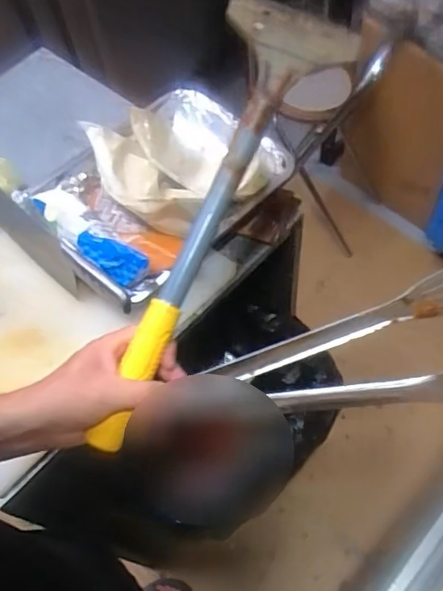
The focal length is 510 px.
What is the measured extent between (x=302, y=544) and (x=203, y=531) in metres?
0.272

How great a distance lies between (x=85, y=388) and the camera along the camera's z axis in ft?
1.294

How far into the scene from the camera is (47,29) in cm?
143.7

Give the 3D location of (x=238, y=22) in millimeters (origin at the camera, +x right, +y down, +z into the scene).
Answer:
(19, -192, 434)

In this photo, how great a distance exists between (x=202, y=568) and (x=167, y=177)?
3.195ft

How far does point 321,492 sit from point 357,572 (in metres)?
0.239

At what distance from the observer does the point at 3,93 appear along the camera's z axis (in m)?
1.014

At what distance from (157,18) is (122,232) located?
2.919 ft

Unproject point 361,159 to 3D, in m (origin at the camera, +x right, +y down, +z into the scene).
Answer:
(0.509, -0.445, 1.872)

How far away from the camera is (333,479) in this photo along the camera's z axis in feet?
4.611

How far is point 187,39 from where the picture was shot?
144.8 cm

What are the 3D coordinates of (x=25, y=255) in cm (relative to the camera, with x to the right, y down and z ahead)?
(-26.6, -3.9, 79.7)

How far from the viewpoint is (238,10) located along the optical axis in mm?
434

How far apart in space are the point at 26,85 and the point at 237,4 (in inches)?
26.92

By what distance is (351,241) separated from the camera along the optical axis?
5.464ft

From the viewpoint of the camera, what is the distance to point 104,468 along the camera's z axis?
0.995m

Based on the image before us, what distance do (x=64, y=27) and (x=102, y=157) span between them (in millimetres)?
808

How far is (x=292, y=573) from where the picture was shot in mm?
1201
